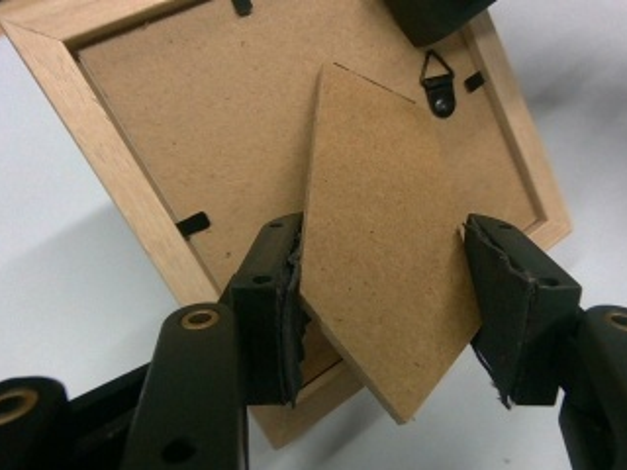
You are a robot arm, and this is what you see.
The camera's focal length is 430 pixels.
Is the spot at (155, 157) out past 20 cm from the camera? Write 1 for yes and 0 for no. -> 0
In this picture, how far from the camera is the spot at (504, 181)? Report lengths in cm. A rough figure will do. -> About 14 cm.
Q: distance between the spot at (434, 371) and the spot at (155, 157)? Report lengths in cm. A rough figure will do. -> About 8 cm.
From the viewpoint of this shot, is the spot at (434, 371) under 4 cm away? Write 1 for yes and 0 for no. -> 0
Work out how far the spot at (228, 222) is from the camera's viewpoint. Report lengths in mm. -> About 114 mm.
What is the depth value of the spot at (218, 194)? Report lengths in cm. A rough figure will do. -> About 11 cm.
